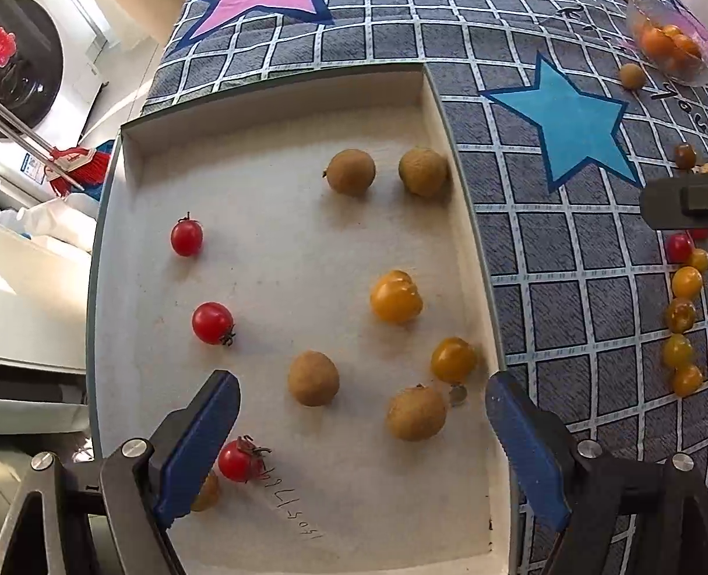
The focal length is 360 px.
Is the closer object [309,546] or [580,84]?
[309,546]

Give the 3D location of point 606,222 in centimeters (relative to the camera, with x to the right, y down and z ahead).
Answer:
(16.3, -4.1, 18.9)

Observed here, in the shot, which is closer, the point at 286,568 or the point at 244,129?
the point at 286,568

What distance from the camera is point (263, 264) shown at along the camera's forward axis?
0.196 meters

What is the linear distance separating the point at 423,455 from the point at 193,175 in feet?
0.722

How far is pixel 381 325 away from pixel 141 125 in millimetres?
208

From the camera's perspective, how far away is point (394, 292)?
16.5 cm

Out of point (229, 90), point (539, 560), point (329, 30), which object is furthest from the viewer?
point (329, 30)

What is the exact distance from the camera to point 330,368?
163mm

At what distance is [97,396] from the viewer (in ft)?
0.519

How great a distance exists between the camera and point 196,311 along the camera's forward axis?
174 mm

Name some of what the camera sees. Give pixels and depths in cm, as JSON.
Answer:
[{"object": "tray", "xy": [124, 288], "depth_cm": 19.6}]

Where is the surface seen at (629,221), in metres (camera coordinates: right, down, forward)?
(0.185, -0.043, 0.187)

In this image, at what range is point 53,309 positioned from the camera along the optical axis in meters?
0.619

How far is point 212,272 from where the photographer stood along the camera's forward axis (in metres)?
0.197

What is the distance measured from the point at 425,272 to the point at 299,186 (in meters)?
0.090

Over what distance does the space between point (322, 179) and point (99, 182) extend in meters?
0.924

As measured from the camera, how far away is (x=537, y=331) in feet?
0.584
